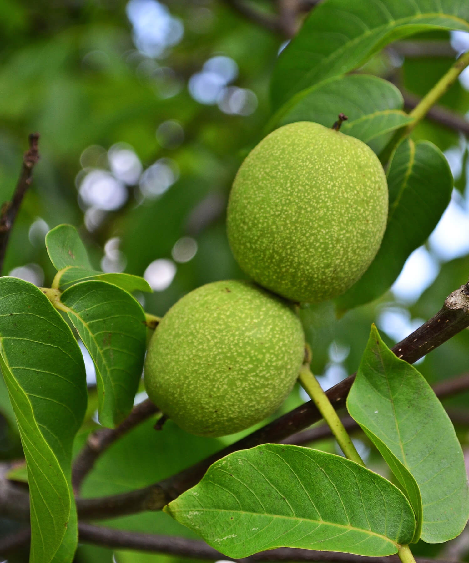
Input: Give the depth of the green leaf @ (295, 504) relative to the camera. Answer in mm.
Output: 228 mm
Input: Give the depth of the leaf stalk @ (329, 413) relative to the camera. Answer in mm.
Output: 255 mm
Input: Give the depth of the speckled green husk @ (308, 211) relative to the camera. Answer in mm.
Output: 260 mm
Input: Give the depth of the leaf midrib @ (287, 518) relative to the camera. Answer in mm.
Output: 227 mm
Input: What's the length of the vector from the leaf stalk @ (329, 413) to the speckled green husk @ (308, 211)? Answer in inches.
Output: 2.3 in
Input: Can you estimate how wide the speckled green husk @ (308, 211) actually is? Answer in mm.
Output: 46 mm
